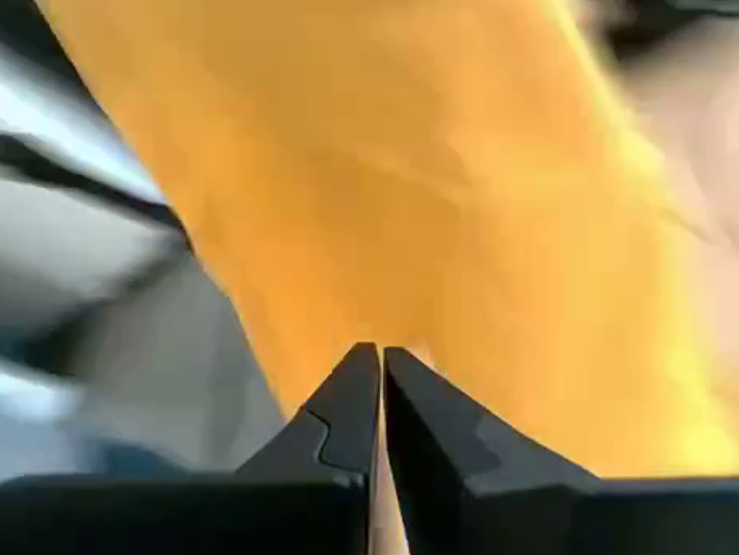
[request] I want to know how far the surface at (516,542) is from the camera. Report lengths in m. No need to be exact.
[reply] Its depth is about 0.05m.
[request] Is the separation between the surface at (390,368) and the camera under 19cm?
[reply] yes
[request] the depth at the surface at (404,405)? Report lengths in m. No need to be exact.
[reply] Around 0.08m.
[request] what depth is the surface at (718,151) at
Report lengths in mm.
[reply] 445mm from the camera.
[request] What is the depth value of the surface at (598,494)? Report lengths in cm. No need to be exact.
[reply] About 4cm.
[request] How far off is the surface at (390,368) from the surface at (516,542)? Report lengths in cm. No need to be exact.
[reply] 5cm or so.
